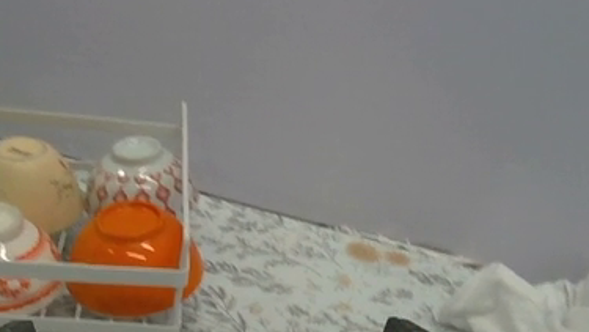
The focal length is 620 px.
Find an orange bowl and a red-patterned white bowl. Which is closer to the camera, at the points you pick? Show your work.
Orange bowl: at (131, 235), depth: about 48.0 cm
Red-patterned white bowl: at (139, 169), depth: about 58.0 cm
Depths: 48.0 < 58.0
Answer: orange bowl
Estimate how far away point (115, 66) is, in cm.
75.1
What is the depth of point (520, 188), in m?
0.683
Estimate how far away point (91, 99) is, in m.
0.786
